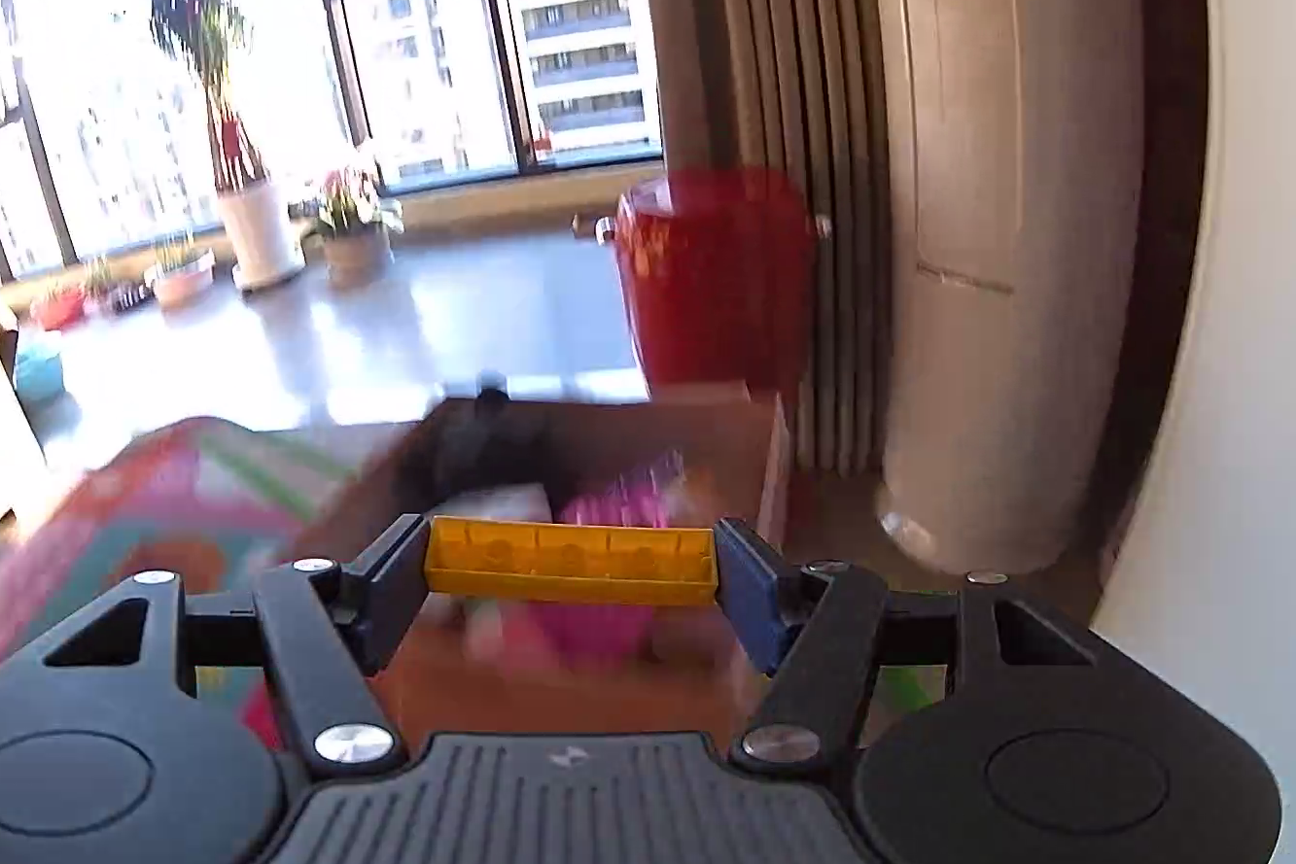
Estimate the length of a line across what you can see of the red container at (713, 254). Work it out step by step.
Actual size ≈ 24.7 cm
Edges: (621, 282), (810, 290)
Size in pixels = √((810 - 621)² + (290 - 282)²) = 189 px
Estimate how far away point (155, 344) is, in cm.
247.0
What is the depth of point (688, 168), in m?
1.025
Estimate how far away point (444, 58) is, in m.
2.715
